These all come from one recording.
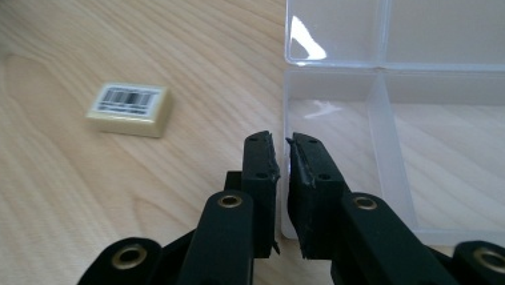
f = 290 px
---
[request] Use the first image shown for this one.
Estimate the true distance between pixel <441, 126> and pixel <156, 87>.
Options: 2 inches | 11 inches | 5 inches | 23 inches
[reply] 5 inches
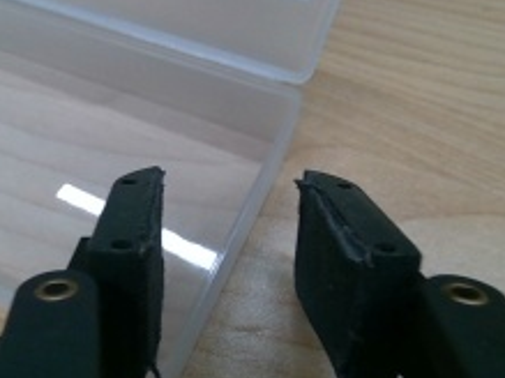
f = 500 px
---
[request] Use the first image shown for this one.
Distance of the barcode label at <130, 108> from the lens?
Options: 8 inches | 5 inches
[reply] 5 inches
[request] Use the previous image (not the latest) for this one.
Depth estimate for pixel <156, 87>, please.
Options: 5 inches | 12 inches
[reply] 5 inches
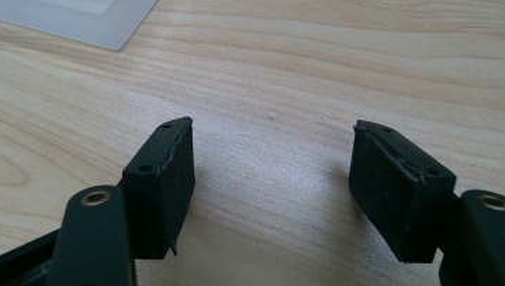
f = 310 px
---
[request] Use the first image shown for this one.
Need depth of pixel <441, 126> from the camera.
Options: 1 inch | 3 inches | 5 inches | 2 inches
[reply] 5 inches
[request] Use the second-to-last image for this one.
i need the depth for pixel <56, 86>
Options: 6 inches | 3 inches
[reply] 6 inches
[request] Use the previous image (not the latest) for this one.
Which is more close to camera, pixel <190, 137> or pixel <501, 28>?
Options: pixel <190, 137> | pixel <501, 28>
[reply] pixel <190, 137>
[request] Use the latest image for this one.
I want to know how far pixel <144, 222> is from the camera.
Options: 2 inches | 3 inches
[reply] 3 inches
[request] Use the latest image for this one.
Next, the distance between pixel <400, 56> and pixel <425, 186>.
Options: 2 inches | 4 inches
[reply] 4 inches
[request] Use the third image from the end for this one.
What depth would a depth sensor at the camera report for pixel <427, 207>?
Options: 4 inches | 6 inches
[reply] 4 inches
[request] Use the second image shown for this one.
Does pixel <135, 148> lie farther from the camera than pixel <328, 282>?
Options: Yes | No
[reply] Yes
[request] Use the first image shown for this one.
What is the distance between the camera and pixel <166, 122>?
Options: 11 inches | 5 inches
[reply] 5 inches
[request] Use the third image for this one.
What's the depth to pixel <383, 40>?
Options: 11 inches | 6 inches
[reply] 6 inches
